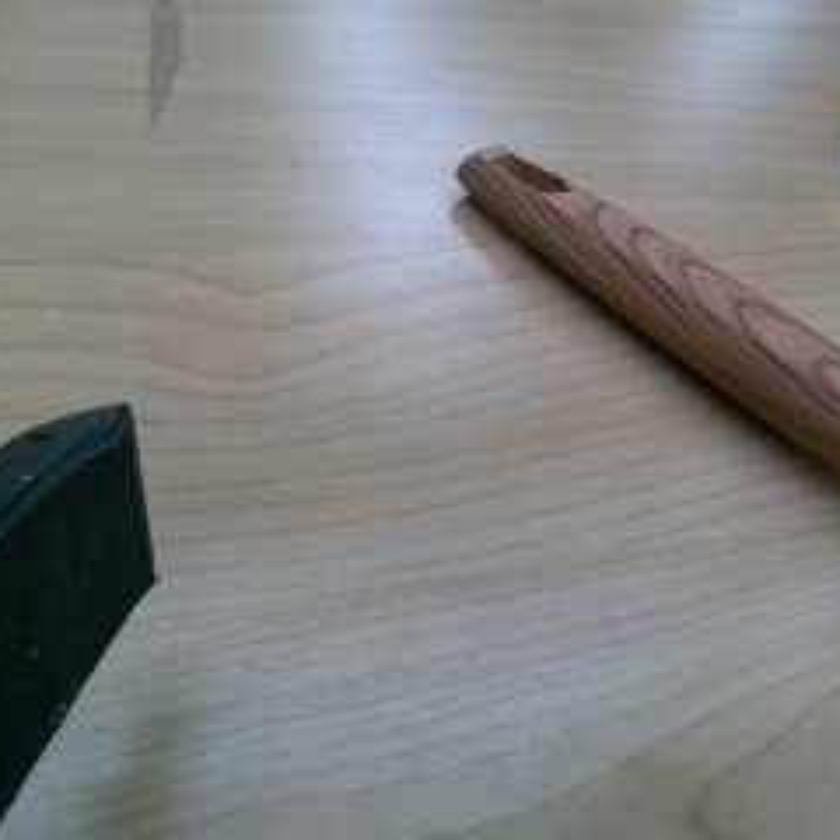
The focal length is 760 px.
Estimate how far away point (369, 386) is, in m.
0.152
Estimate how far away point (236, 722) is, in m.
0.108
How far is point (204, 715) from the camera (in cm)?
10.8
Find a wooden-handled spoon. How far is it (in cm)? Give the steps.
Position in the image: (694, 316)
Edge pixels: (669, 354), (727, 275)
Size in the image = sqrt((727 - 669)**2 + (354 - 275)**2) = 98 px
Real size ~ 2.1 cm
Depth = focal length * real size / size in the image = 760 * 2.1 / 98 = 16.3 cm
